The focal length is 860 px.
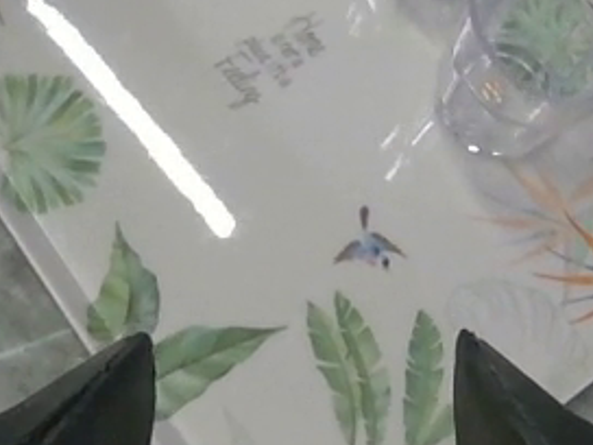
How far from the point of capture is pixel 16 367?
15.07 inches

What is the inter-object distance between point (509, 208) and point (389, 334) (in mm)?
87

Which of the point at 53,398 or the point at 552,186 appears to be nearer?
the point at 53,398

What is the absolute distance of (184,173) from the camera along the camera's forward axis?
40.5cm

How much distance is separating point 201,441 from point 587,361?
18.3 cm

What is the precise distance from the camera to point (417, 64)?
1.411 feet

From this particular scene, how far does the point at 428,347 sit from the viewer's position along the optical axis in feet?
1.289

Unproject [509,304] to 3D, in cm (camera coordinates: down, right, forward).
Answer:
(3.9, 10.1, 40.2)

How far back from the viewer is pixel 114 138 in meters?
0.408

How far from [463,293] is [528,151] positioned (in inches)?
3.18

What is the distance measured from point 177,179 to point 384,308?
114 mm

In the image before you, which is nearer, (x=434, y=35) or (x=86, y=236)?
(x=86, y=236)

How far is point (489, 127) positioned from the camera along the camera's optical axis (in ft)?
1.386

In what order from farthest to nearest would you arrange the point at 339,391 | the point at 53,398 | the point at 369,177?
the point at 369,177, the point at 339,391, the point at 53,398

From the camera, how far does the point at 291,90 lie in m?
0.420

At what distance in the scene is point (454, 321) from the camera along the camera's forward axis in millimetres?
397

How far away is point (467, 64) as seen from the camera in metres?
0.431

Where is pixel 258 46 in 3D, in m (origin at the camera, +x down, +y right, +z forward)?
(-0.086, -0.018, 0.425)

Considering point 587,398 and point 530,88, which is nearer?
point 587,398

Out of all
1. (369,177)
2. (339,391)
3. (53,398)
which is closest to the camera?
(53,398)

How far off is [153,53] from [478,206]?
174mm

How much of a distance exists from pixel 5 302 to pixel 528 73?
27.4 centimetres

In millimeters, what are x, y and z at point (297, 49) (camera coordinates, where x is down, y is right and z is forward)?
(-85, 1, 427)
